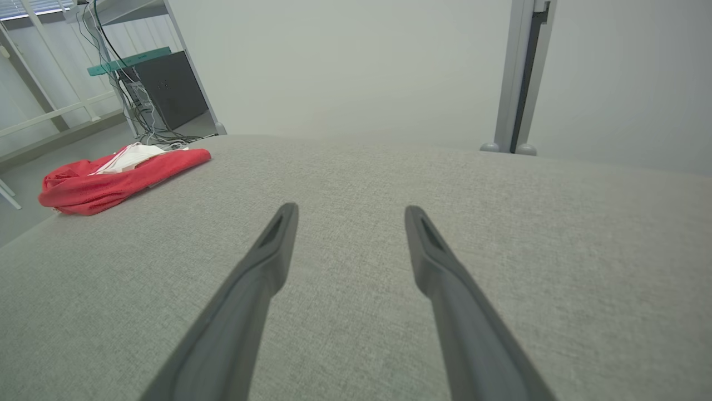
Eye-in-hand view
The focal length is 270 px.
camera to the surface at (191,121) distance pls
In inches, please. A rough figure will do. Leave out the unit. Answer: 79
Which is closer: the surface at (516,250), the surface at (567,179)? Answer: surface at (516,250)
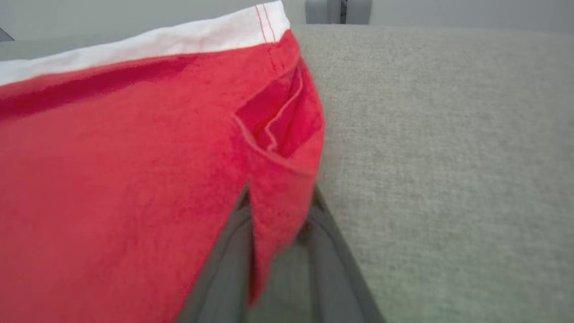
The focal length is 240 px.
camera to the surface at (388,225) distance pls
In inches, please. A rough figure will do. Leave out the unit. Answer: 3
Which is closer: the surface at (22,5), the surface at (407,270)? Answer: surface at (407,270)
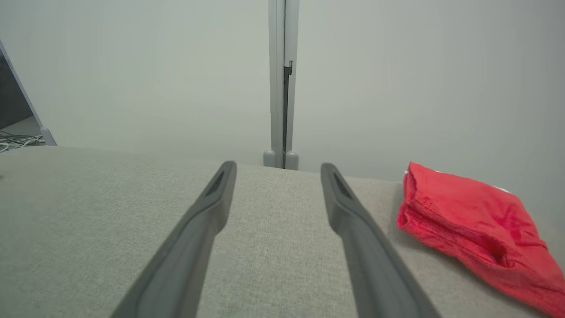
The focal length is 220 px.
camera to the surface at (77,142) distance pls
In inches, please. A rough figure will do. Leave out the unit. Answer: 33
Which is closer: the surface at (52,52), the surface at (488,244)? Answer: surface at (488,244)
